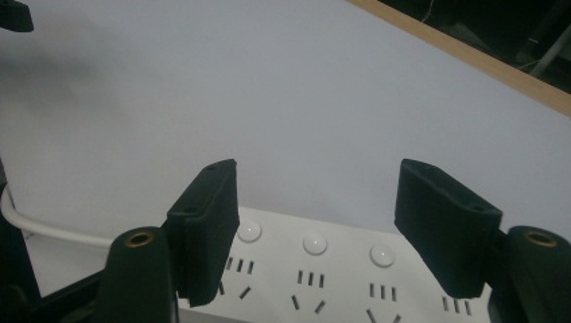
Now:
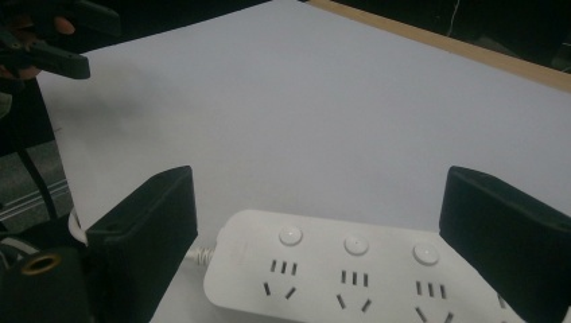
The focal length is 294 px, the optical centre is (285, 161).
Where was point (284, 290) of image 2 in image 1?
[239, 289]
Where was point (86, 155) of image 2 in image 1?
[27, 123]
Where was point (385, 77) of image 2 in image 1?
[362, 61]
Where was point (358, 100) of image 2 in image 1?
[332, 83]
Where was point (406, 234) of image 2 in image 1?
[365, 235]
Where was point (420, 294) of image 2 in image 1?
[373, 296]
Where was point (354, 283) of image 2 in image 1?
[310, 283]
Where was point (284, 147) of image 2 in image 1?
[251, 129]
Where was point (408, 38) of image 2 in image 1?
[389, 20]
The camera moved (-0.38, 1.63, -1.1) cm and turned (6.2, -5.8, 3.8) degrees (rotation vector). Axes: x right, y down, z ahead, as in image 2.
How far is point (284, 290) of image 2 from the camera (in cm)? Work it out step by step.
Same point in image 1: (239, 289)
Lens distortion: small
Without the rotation = (239, 289) rotated by (-6.2, 5.8, -3.8) degrees = (277, 329)
Shift in y = 329 − 290 = 39 px
Pixels from centre = 329 − 161 = 168 px
Depth = (focal length × move down − pixels from centre × move ahead) / shift = (294 × 1.63 − 168 × (-1.1)) / 39 = (479.22 − (-184.8)) / 39 = 664.02 / 39 = 17.0 cm
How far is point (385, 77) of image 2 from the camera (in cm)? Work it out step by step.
Same point in image 1: (362, 61)
Lens distortion: small
Without the rotation = (362, 61) rotated by (-6.2, 5.8, -3.8) degrees = (386, 87)
Shift in y = 87 − 77 = 10 px
Pixels from centre = 87 − 161 = -74 px
Depth = (focal length × move down − pixels from centre × move ahead) / shift = (294 × 1.63 − (-74) × (-1.1)) / 10 = (479.22 − 81.4) / 10 = 397.82 / 10 = 39.8 cm
